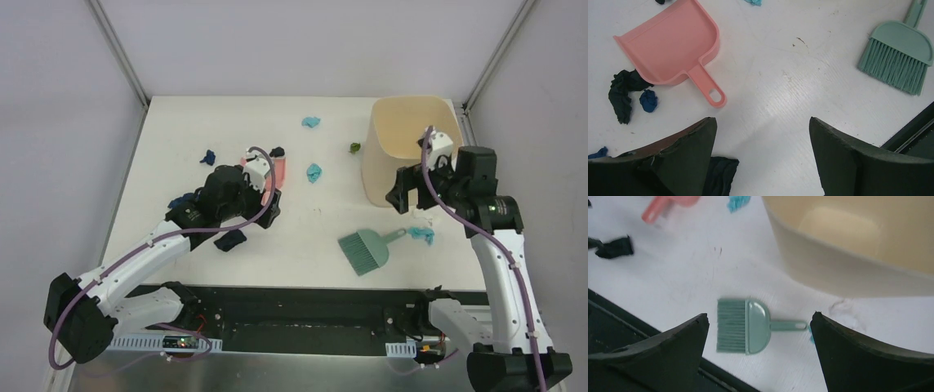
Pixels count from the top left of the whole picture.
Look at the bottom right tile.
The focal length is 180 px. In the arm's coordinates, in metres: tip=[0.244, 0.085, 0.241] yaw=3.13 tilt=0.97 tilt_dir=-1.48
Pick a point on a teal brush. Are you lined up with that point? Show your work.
Teal brush: pixel (745, 324)
Spot straight below the gripper: (776, 312)
Gap right in the image ≈ -0.071 m
Gap up in the image ≈ -0.027 m
Image right, in the arm's axes = (cos(yaw), sin(yaw)) = (cos(3.13), sin(3.13)) = (-1.000, 0.012)
Image up, in the arm's axes = (-sin(yaw), cos(yaw)) = (-0.012, -1.000)
Move = gap right · image right + gap up · image up = -0.071 · (-1.000, 0.012) + (-0.027) · (-0.012, -1.000) = (0.071, 0.026) m
Goal = tip + move = (0.244, 0.085) + (0.071, 0.026) = (0.315, 0.111) m
Length of the move = √(0.071² + 0.026²) = 0.076 m
Lined up (within 0.02 m)? 0.076 ≥ 0.02, so no
